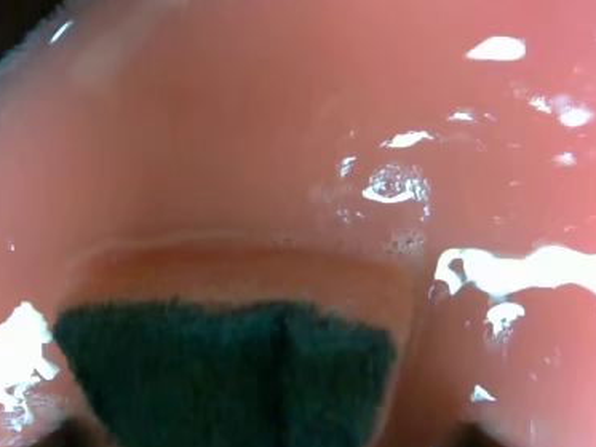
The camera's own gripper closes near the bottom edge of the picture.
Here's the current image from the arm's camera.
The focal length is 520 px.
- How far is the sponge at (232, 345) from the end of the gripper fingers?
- 30 millimetres.
